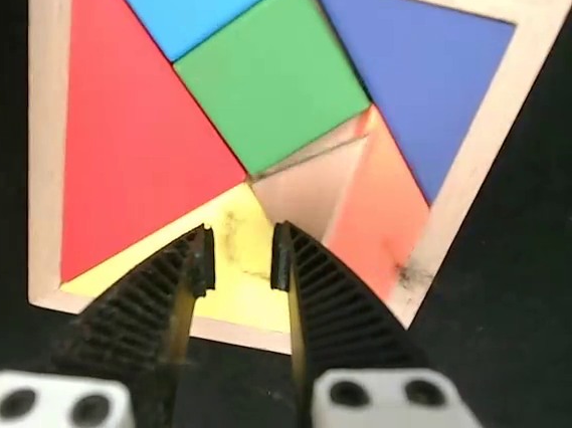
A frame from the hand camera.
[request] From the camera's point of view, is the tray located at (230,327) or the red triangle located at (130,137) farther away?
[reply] The tray.
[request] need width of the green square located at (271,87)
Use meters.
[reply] Roughly 0.039 meters.
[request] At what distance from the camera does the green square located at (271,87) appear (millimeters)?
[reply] Roughly 123 millimeters.
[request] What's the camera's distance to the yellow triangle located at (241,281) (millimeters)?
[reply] Roughly 152 millimeters.
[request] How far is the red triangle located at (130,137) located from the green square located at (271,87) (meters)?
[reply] Roughly 0.043 meters.
